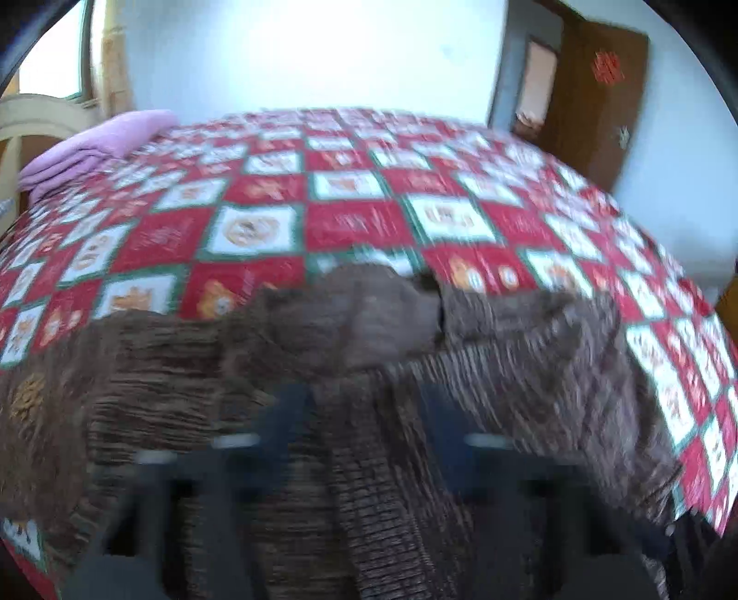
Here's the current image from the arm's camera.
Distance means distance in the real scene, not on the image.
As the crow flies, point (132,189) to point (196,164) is 0.123 m.
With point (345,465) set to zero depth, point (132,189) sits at 0.208 m.
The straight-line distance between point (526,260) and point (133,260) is 0.373 m.
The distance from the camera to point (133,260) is 0.198 m.
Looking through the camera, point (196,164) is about 0.378 m away.
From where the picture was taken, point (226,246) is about 0.224 m away.
